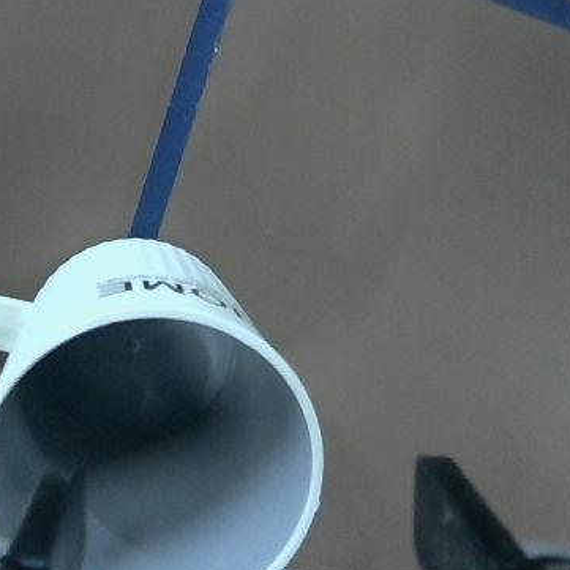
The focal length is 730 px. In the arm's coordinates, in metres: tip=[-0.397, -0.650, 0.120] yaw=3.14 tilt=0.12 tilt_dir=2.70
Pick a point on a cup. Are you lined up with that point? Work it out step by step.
Cup: at (141, 389)
Spot straight below the gripper: (188, 333)
Offset right in the image ≈ -0.018 m
Offset up in the image ≈ -0.022 m
Image right, in the arm's axes = (cos(yaw), sin(yaw)) = (cos(3.14), sin(3.14)) = (-1.000, 0.002)
Image up, in the arm's axes = (-sin(yaw), cos(yaw)) = (-0.002, -1.000)
Move = offset right × image right + offset up × image up = -0.018 × (-1.000, 0.002) + (-0.022) × (-0.002, -1.000) = (0.018, 0.022) m
New position = tip + move = (-0.397, -0.650) + (0.018, 0.022) = (-0.379, -0.628) m
Distance to move = √(0.018² + 0.022²) = 0.028 m
Lined up (within 0.02 m)? 0.028 ≥ 0.02, so no
